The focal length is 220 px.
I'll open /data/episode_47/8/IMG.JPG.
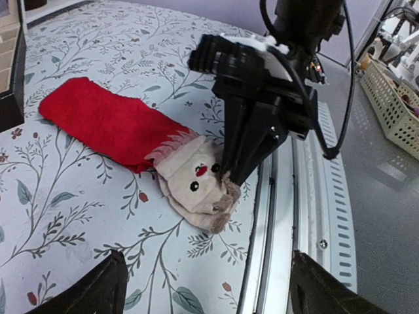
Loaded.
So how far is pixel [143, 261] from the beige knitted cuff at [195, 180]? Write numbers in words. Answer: eighty-four millimetres
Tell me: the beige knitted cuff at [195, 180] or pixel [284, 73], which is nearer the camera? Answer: pixel [284, 73]
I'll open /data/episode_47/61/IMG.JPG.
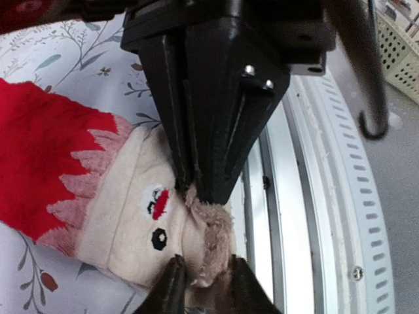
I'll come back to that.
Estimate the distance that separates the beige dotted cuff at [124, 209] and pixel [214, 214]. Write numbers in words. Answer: thirty-nine millimetres
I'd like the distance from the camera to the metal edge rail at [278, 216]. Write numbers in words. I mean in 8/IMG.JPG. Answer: two hundred eight millimetres
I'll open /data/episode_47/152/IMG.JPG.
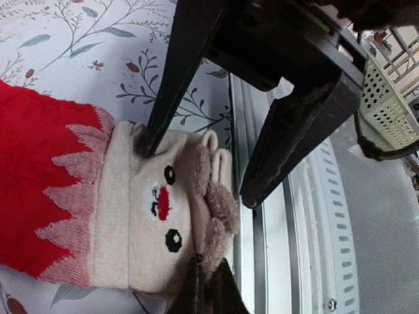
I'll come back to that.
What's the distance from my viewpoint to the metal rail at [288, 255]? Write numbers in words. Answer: one hundred twenty-seven millimetres
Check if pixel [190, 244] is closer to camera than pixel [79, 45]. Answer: yes
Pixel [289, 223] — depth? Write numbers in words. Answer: one hundred thirty-nine millimetres
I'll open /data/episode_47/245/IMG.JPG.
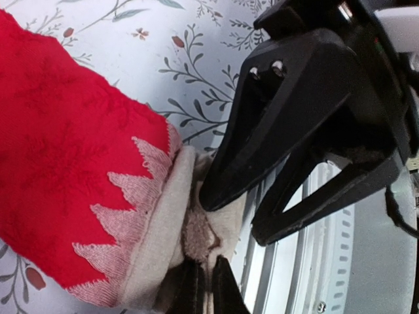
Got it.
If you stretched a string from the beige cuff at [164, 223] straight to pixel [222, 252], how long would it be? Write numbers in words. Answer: twenty-nine millimetres
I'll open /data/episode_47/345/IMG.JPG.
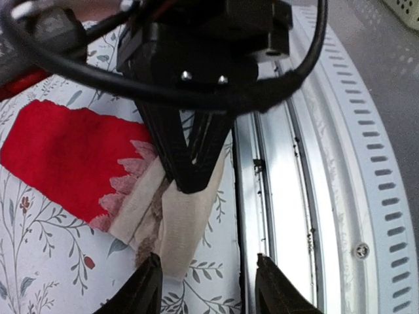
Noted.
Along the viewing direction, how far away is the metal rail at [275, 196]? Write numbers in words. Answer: one hundred thirty-six millimetres
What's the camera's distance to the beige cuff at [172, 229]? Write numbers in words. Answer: one hundred eighteen millimetres
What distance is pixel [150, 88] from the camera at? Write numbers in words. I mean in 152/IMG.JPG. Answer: one hundred thirty-eight millimetres
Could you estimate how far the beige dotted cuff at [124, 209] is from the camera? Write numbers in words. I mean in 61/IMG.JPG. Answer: ninety millimetres
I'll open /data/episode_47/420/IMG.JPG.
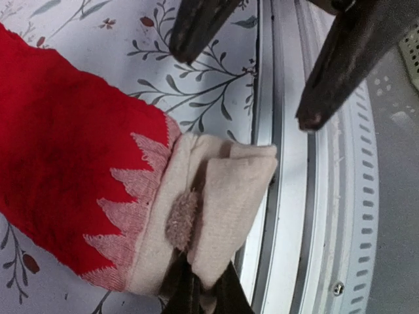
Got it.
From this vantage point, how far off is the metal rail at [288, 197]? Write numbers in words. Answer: one hundred twenty-three millimetres
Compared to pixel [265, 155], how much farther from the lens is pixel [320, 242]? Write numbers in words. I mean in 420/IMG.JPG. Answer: thirty-two millimetres
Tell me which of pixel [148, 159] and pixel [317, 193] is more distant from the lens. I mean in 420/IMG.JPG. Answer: pixel [317, 193]
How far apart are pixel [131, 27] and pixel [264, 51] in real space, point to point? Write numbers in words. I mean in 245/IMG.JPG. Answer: eighty-five millimetres
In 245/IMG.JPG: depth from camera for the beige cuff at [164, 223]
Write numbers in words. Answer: seventy-nine millimetres
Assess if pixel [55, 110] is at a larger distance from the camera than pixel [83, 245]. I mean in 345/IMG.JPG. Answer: yes
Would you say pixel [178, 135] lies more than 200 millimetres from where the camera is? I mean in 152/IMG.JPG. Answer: no
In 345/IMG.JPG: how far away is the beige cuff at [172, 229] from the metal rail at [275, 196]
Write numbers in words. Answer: sixty-six millimetres
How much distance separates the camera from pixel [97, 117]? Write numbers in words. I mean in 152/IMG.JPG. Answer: ninety-two millimetres
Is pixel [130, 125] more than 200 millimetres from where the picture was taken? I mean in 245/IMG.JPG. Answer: no
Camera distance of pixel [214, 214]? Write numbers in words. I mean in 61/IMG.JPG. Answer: ninety-five millimetres
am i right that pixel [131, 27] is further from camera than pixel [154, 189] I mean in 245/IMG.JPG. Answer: yes
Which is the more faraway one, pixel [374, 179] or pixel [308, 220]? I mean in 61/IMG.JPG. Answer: pixel [374, 179]
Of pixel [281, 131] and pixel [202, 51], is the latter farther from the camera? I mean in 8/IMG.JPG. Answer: no
